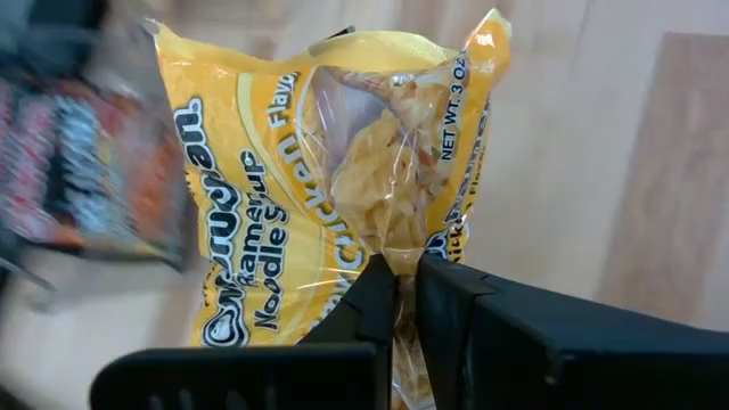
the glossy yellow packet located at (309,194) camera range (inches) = 4.7
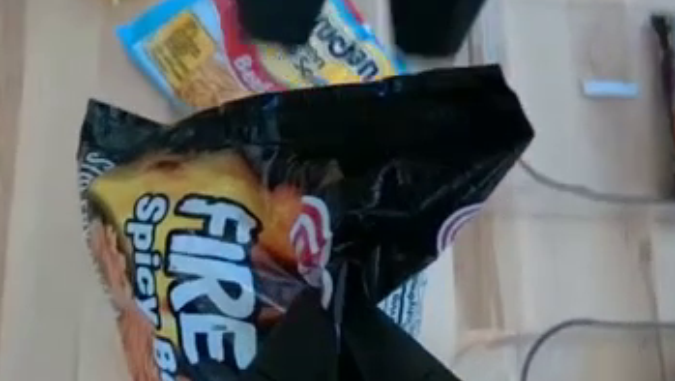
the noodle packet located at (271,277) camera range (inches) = 4.5
